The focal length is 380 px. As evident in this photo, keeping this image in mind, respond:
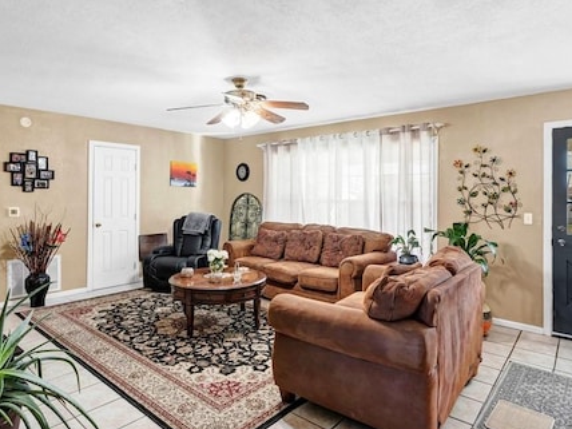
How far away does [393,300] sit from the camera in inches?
79.7

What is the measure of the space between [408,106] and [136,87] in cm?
303

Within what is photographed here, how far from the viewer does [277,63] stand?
124 inches

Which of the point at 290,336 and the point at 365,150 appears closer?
the point at 290,336

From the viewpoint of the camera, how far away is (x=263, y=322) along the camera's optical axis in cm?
400

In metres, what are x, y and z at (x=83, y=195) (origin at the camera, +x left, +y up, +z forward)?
(2.76, 0.25, 5.17)

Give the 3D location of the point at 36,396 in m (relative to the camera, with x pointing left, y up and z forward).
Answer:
(0.74, -0.54, 1.11)

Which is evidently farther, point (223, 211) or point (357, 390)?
point (223, 211)

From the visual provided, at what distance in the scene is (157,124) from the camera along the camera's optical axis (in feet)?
19.0

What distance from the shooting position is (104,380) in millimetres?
2749

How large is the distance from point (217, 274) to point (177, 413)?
64.2 inches

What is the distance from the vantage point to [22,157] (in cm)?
460

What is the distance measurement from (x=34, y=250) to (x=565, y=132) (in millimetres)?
5821

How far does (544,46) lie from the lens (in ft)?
9.20

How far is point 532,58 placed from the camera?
3.03 m

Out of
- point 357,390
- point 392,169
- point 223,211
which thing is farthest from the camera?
point 223,211

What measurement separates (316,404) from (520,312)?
8.94 ft

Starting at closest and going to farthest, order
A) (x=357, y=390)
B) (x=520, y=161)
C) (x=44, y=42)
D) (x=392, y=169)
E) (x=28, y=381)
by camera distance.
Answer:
(x=28, y=381), (x=357, y=390), (x=44, y=42), (x=520, y=161), (x=392, y=169)

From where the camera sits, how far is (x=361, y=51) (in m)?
2.93

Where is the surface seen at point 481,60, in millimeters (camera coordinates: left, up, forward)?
(-1545, 1211, 3099)

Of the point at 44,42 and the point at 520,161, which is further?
the point at 520,161

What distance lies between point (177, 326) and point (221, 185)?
3.64 m

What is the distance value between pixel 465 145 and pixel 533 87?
836 mm
